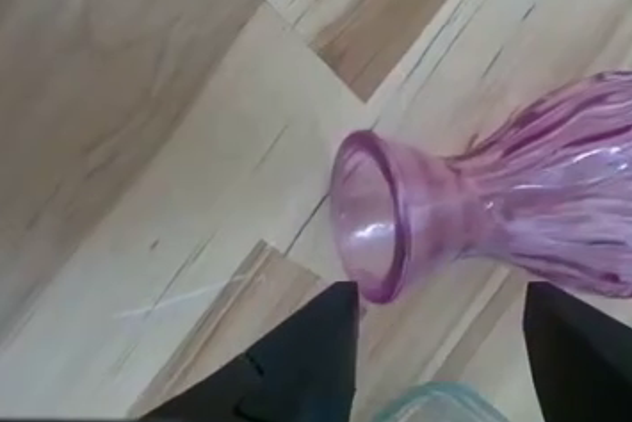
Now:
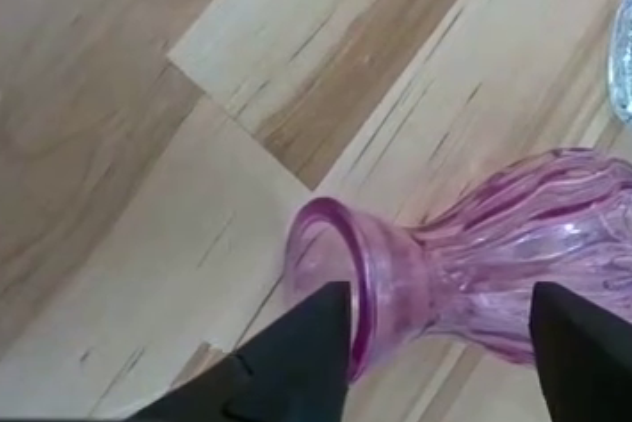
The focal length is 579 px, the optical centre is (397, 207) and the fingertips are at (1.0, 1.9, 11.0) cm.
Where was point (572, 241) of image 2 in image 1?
[612, 165]
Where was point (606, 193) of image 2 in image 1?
out of view
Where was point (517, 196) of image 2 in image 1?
[556, 122]
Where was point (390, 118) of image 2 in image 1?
[442, 34]
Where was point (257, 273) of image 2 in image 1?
[311, 177]
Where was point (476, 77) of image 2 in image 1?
out of view
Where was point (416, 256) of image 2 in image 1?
[452, 185]
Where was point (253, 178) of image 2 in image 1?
[308, 88]
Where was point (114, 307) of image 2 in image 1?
[181, 200]
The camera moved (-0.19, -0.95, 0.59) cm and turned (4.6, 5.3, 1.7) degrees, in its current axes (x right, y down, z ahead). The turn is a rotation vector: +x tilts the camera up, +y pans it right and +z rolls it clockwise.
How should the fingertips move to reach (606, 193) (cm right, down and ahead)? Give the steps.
Match in image 1: out of view, so can't triangulate
Depth ≈ 14.3 cm
Right of the camera = (x - centre x) × depth / focal length = (606 - 397) × 14.3 / 579 = 5.2 cm
Down from the camera = (y - centre y) × depth / focal length = (193 - 207) × 14.3 / 579 = -0.3 cm
Offset = (right, down, depth) - fingertips = (5.2, -0.3, 14.3) - (1.0, 1.9, 11.0) = (4.2, -2.2, 3.3) cm
Between the fingers? no
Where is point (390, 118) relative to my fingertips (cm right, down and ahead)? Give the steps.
Match in image 1: (442, 34)
Lens distortion: small
Corrected for the turn = (442, 34) rotated by (-4.6, -5.3, -1.7) degrees = (384, 83)
Parallax in y = 83 - 118 = -35 px
Pixels from centre = 83 - 207 = -124 px
Depth = (focal length × move down - pixels from centre × move ahead) / parallax = (579 × (-0.95) - (-124) × 0.59) / (-35) = (-550.05 - (-73.16)) / (-35) = -476.89 / (-35) = 13.6 cm
Right of the camera = (x - centre x) × depth / focal length = (390 - 397) × 13.6 / 579 = -0.2 cm
Down from the camera = (y - centre y) × depth / focal length = (118 - 207) × 13.6 / 579 = -2.1 cm
Offset = (right, down, depth) - fingertips = (-0.2, -2.1, 13.6) - (1.0, 1.9, 11.0) = (-1.2, -4.0, 2.6) cm
Between the fingers? no
